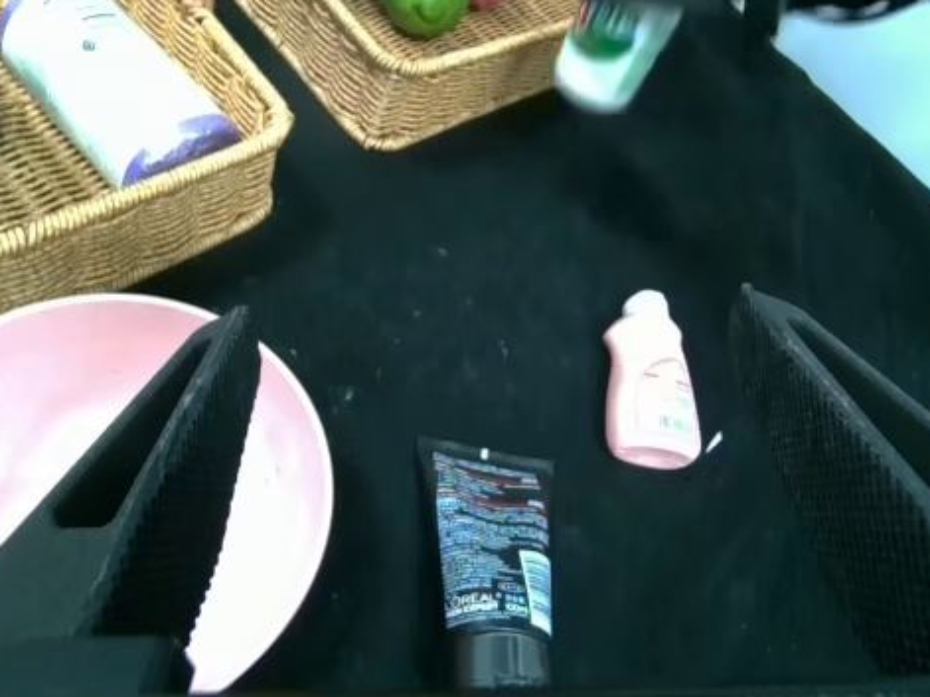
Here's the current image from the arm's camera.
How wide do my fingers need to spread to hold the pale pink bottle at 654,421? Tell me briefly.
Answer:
For the pale pink bottle at 654,421, the width is 0.046 meters.
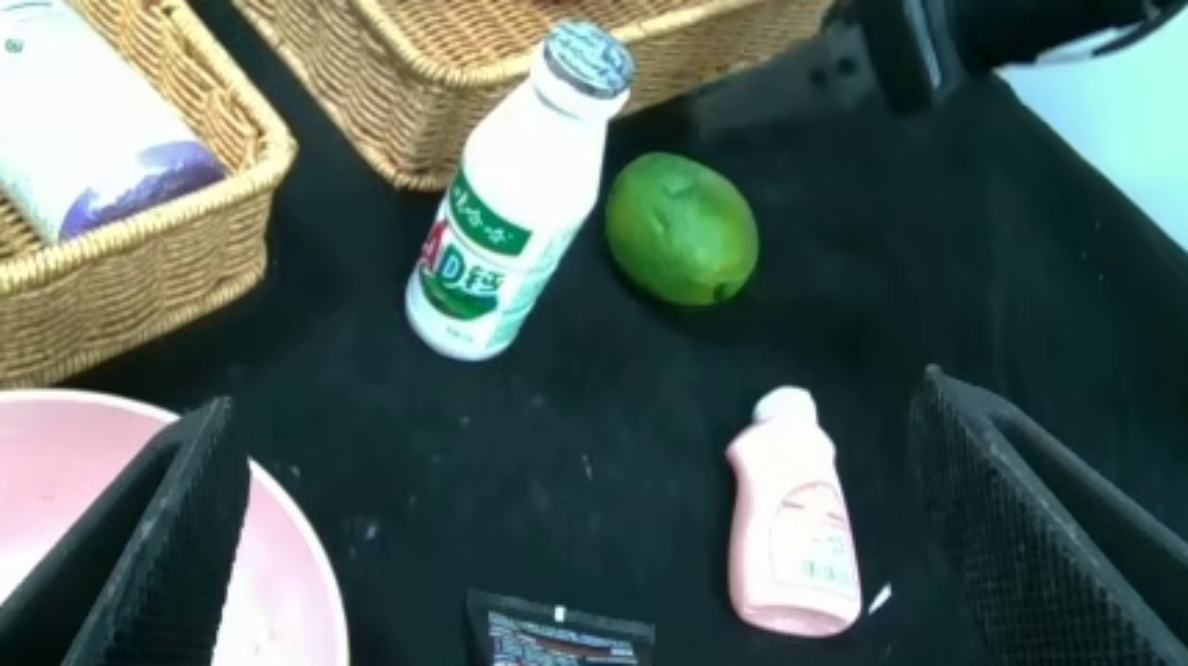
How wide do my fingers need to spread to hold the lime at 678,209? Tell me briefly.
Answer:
For the lime at 678,209, the width is 0.069 meters.
